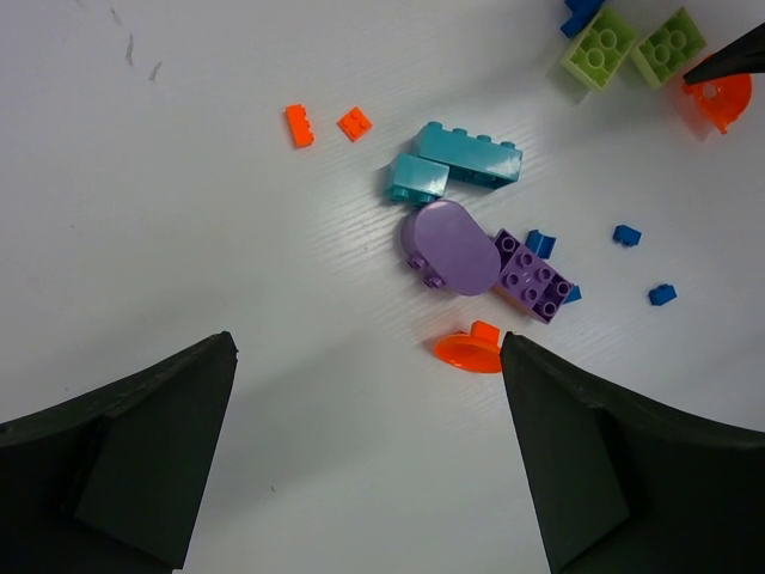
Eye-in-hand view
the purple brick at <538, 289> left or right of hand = right
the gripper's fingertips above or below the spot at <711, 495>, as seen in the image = above
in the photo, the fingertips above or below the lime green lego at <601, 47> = below
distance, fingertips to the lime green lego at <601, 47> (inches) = 10.9
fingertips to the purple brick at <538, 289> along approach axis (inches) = 4.4
